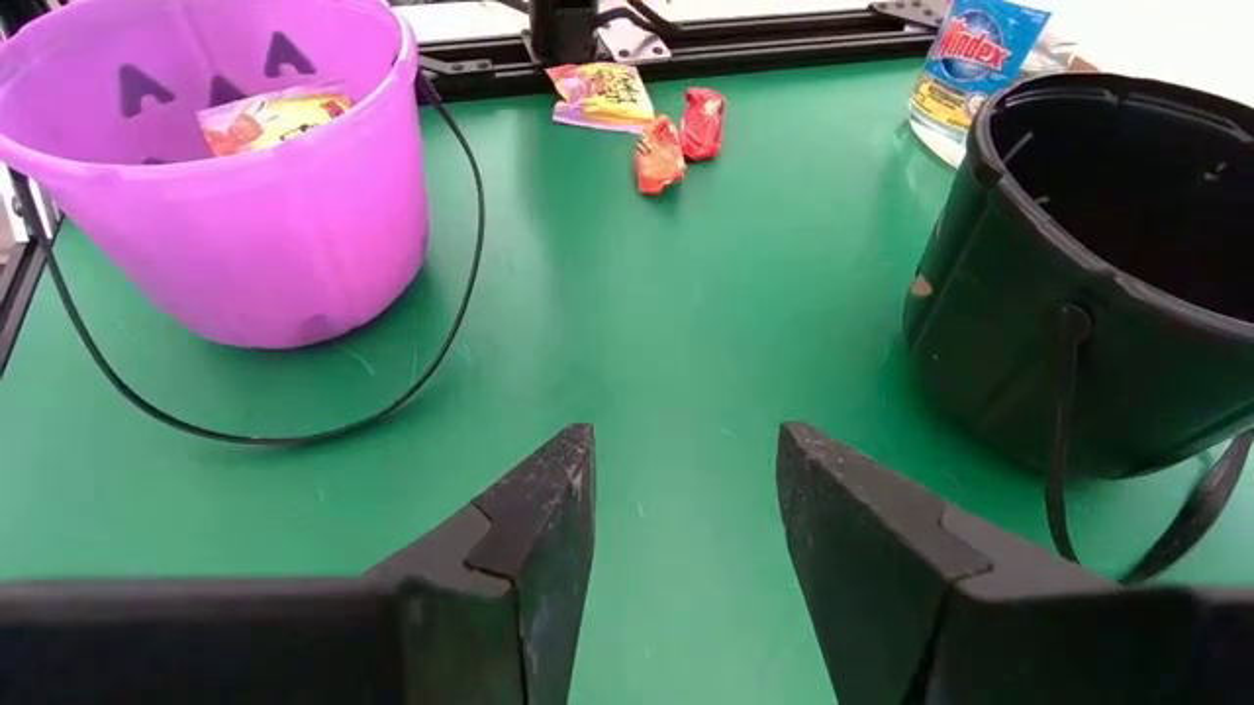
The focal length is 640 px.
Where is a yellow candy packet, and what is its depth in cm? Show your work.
Location: (602, 104)
Opposite edges: (563, 97), (649, 97)
Size in the image = 649 − 563 = 86 px
True size ≈ 6.8 cm
Depth = focal length × true size / size in the image = 640 × 6.8 / 86 = 50.6 cm
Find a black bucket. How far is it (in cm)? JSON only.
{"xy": [1082, 296], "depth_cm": 22.9}
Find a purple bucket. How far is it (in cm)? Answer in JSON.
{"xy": [267, 241], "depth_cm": 26.5}
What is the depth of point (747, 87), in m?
0.55
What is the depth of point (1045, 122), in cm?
32.2
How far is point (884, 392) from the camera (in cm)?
35.0
